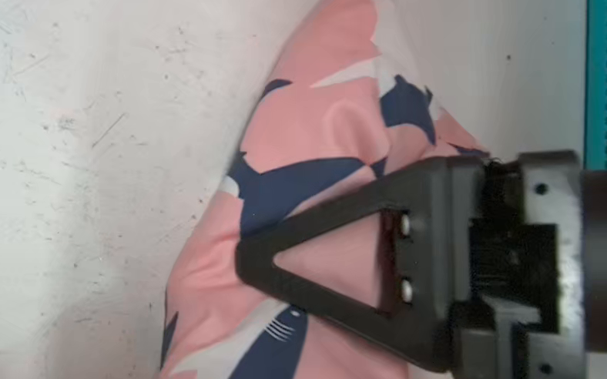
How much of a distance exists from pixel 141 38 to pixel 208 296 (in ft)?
0.348

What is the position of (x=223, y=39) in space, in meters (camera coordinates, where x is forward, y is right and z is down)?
(0.247, -0.039, -0.066)

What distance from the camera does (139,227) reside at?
20.7 cm

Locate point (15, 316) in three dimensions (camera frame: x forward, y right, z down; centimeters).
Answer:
(16.8, -10.5, 4.4)

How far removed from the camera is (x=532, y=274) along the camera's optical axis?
0.588 feet

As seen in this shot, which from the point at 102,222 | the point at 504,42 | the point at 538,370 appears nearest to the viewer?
the point at 538,370

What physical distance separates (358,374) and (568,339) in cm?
6.3

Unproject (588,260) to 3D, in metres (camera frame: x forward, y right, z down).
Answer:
(0.185, 0.080, 0.020)

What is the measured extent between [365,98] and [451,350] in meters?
0.094

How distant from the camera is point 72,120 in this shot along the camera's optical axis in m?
0.190

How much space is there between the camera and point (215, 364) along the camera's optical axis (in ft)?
0.588

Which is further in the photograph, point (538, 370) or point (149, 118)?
point (149, 118)

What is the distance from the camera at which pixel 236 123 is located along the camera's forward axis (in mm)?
248

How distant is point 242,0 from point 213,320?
0.146 meters

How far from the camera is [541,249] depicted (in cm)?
17.8

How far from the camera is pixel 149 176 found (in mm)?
213

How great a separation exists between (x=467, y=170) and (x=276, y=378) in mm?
91

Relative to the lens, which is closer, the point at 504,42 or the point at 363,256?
the point at 363,256

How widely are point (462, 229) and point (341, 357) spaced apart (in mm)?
58

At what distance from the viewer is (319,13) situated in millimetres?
280

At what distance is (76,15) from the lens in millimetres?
195

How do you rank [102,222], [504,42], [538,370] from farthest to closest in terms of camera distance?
[504,42] > [102,222] > [538,370]

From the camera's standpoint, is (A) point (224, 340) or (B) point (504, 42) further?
(B) point (504, 42)
